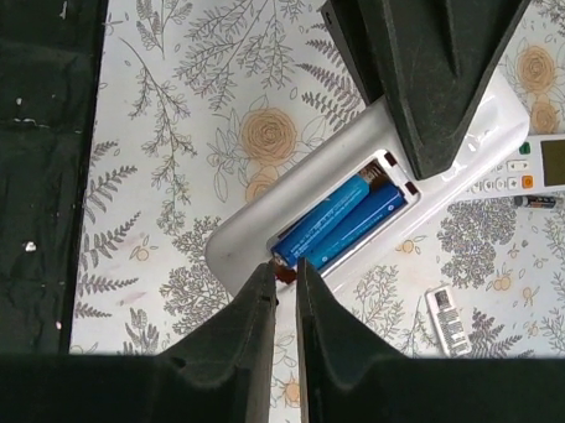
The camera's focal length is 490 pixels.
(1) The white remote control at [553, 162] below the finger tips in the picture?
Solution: no
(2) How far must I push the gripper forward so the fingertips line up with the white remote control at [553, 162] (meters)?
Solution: 0.194
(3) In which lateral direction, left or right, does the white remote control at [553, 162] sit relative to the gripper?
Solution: right
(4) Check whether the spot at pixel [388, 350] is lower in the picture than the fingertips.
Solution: yes
